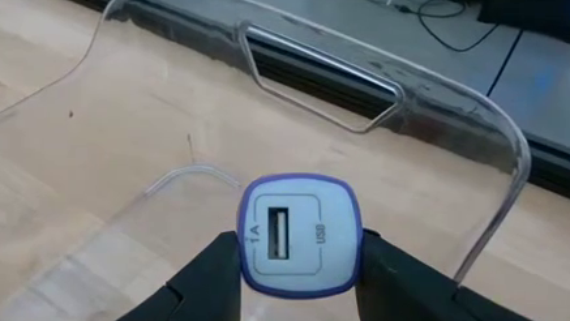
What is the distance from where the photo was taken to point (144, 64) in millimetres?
317

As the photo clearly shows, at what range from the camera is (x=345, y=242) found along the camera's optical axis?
97mm

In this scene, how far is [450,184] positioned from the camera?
26.0 cm

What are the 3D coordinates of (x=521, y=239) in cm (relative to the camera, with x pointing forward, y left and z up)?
(23.8, -12.9, -4.3)

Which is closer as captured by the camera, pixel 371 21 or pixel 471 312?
pixel 471 312

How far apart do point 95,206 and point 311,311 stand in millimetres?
130

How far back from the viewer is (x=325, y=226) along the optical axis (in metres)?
0.098

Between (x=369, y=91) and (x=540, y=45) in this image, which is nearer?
(x=369, y=91)

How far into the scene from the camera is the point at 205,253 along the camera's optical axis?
0.088 metres

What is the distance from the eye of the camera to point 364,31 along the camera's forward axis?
1932 millimetres

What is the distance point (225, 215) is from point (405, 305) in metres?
0.166

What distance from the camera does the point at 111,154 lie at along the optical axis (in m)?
0.254

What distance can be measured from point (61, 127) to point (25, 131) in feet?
0.076

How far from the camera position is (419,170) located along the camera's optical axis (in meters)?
0.266

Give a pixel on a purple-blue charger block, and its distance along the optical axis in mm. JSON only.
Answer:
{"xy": [300, 235], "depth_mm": 97}

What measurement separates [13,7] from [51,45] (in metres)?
0.077

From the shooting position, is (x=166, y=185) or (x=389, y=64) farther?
(x=166, y=185)

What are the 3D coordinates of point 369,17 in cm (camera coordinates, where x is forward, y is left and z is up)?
(201.9, -39.0, 66.4)
